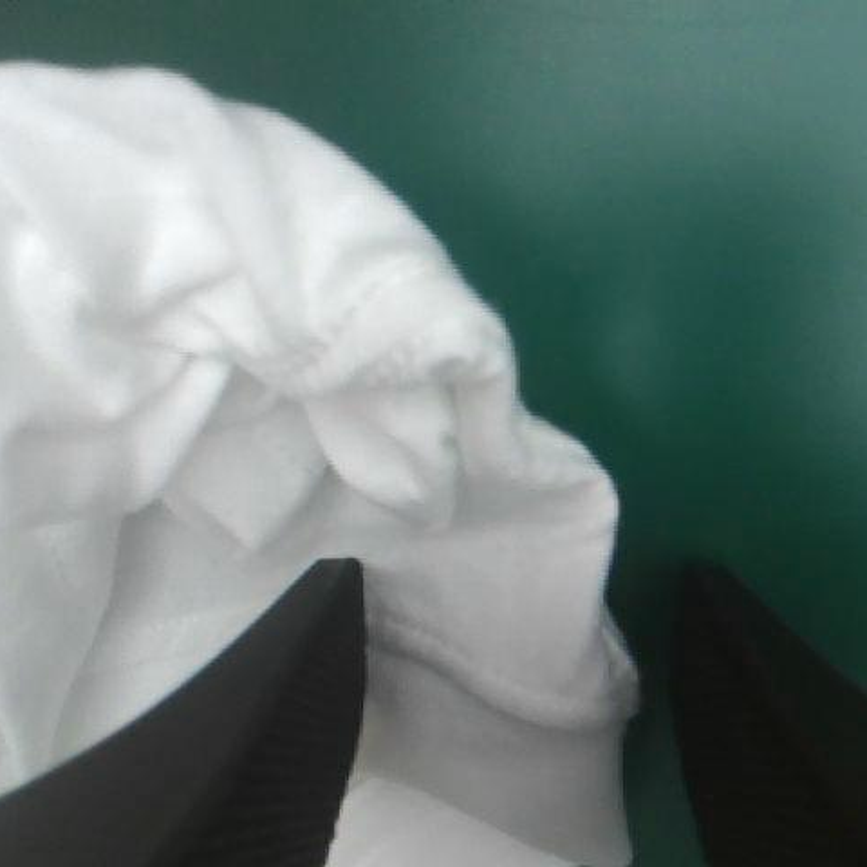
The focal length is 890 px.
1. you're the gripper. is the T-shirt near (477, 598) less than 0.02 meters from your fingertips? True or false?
True
